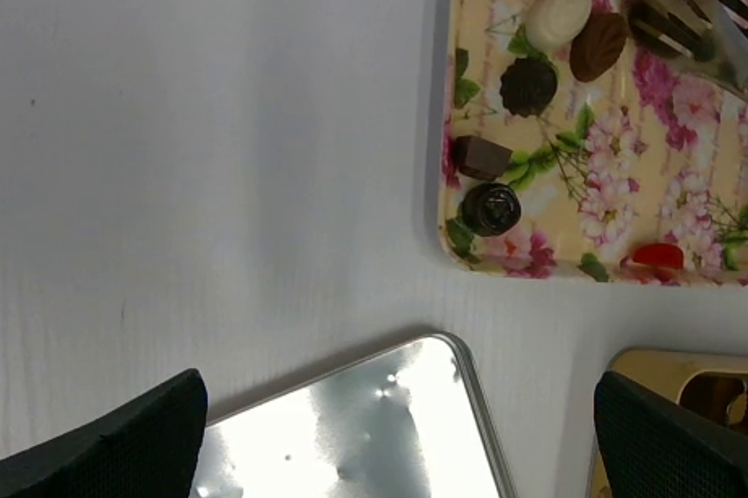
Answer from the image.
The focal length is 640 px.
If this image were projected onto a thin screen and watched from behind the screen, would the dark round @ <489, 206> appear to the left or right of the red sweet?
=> Right
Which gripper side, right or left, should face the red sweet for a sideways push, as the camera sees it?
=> Right
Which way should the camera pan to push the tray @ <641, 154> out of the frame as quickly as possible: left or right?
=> Left
